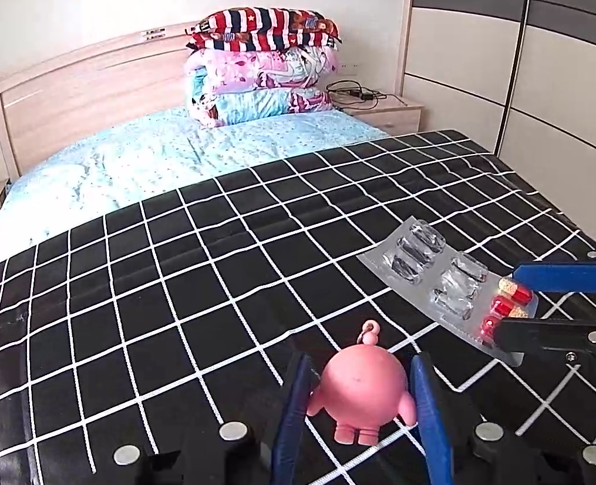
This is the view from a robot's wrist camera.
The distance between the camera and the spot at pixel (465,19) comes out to 159.4 cm.
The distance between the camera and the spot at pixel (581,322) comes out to 11.1 cm.
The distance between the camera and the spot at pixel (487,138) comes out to 175.7 cm.
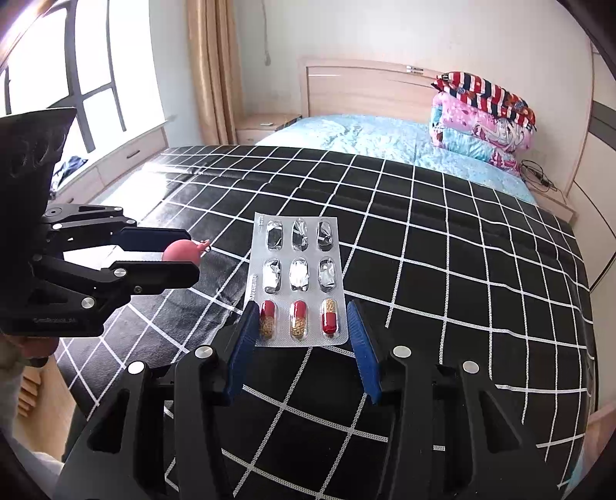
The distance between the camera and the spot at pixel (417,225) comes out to 23.9 cm.
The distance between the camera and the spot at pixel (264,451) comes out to 10.9 cm.
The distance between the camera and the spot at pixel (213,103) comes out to 141.6 cm.
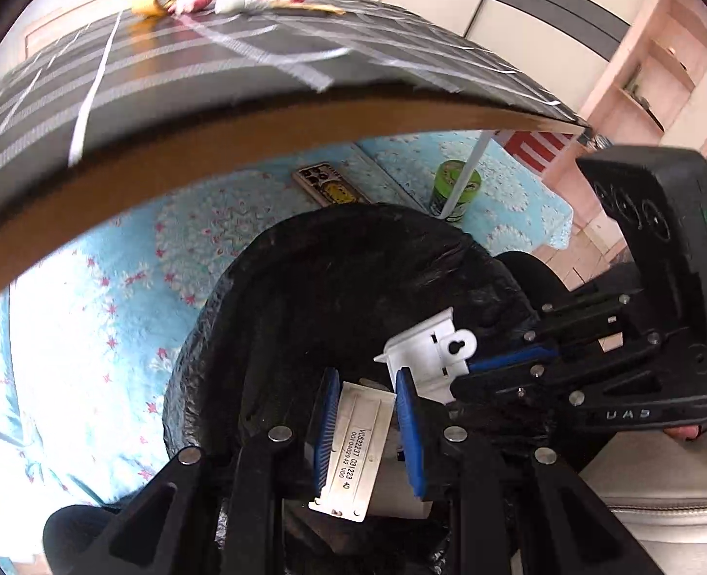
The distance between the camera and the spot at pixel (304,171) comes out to 43.6 cm.
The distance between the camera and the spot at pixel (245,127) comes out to 4.8 cm.
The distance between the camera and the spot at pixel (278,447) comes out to 7.1 cm.
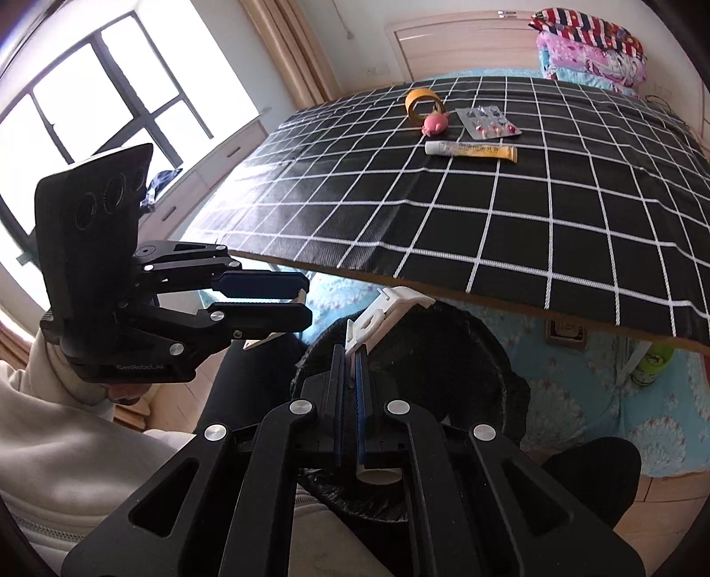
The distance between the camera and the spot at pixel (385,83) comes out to 172.7 cm.
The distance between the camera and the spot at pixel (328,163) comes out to 32.6 cm.
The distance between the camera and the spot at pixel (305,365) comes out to 30.5 cm.
